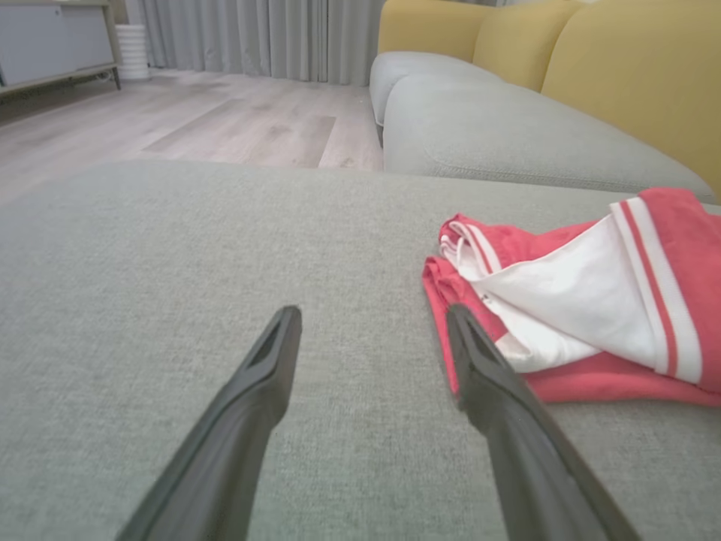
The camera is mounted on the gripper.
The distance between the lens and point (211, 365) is 0.169 meters.
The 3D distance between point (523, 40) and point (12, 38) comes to 2.277 meters.
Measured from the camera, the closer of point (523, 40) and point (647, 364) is point (647, 364).
